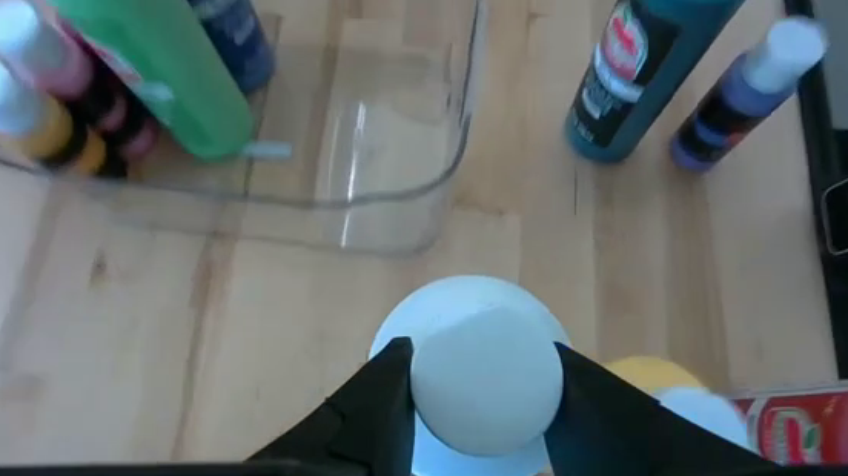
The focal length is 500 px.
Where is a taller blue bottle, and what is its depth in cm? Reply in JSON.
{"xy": [664, 26], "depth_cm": 21.2}
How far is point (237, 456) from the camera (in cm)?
27.5
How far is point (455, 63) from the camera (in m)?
0.35
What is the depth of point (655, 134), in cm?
33.0
